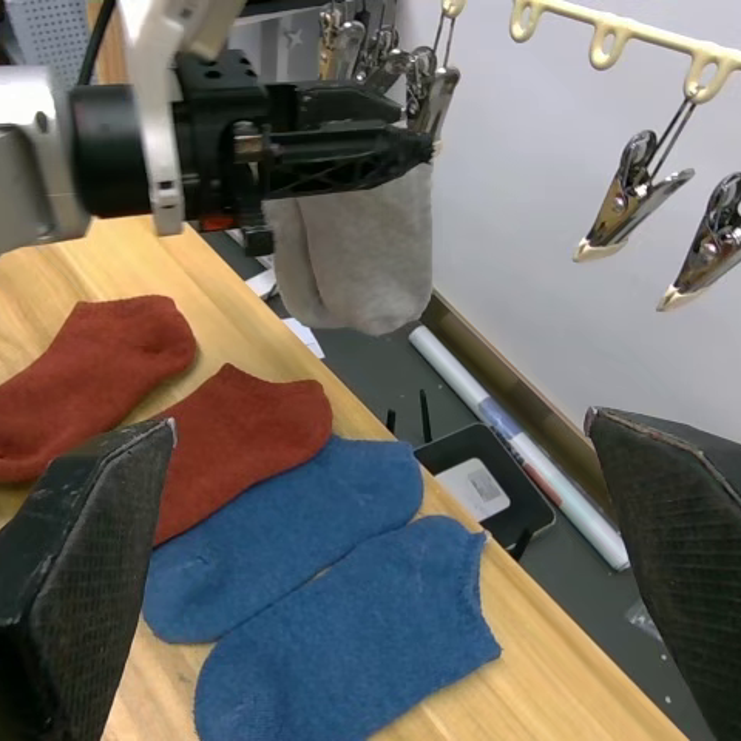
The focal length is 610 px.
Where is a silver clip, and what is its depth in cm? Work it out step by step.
Position in the image: (635, 196)
Opposite edges: (619, 166), (659, 206)
Size in the image = √((659 - 619)² + (206 - 166)²) = 57 px
True size ≈ 2.0 cm
Depth = focal length × true size / size in the image = 610 × 2.0 / 57 = 21.4 cm
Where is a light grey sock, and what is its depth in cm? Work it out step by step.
Position in the image: (368, 235)
Opposite edges: (314, 271), (431, 242)
Size in the image = √((431 - 314)² + (271 - 242)²) = 121 px
True size ≈ 6.4 cm
Depth = focal length × true size / size in the image = 610 × 6.4 / 121 = 32.3 cm
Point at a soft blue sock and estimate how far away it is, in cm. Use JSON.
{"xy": [388, 629], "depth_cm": 30.7}
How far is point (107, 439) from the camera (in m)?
0.088
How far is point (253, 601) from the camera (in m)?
0.307
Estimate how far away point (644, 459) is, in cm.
8.6
